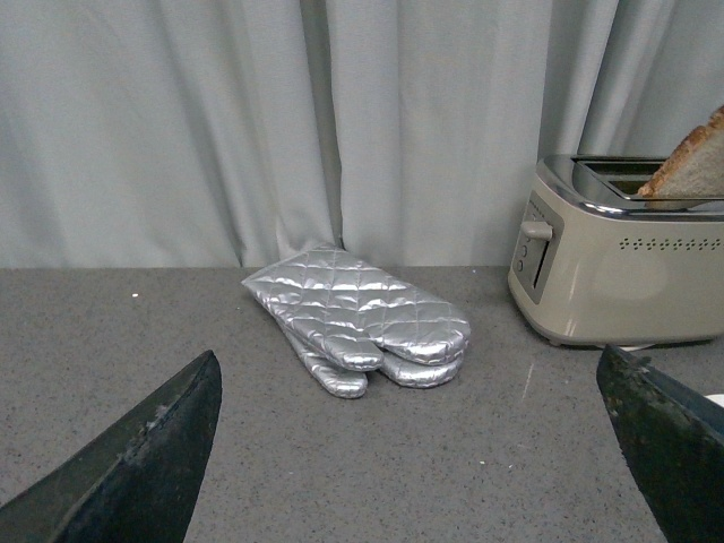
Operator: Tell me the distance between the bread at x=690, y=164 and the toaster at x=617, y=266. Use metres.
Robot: 0.117 metres.
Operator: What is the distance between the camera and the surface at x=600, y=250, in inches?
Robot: 17.8 inches.
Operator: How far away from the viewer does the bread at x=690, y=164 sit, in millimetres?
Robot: 434 millimetres.
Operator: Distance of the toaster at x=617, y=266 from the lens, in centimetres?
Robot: 45.8 centimetres.
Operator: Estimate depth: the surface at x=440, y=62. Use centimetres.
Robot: 53.7 centimetres.
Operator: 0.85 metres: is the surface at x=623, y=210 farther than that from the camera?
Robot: No.
